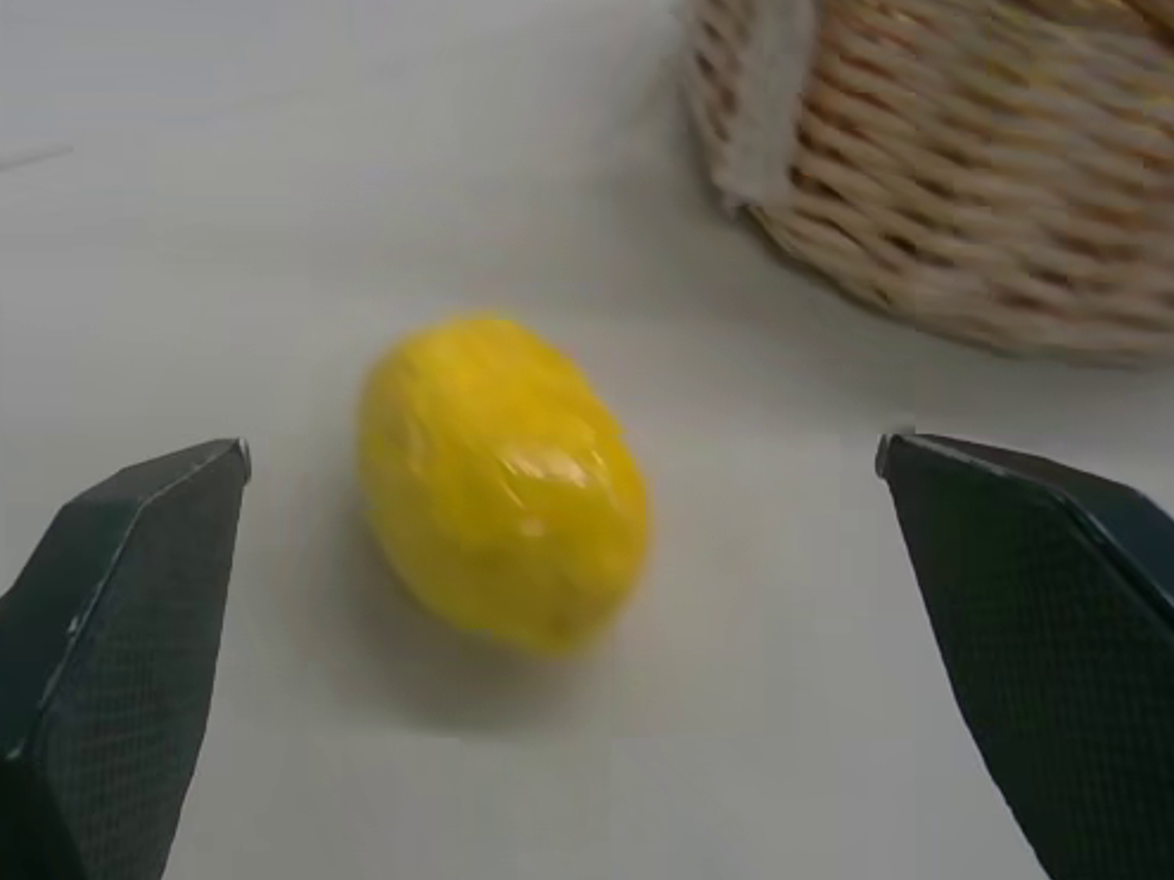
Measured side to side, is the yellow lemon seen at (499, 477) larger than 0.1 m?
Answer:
no
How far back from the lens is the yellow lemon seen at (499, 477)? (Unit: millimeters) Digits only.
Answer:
158
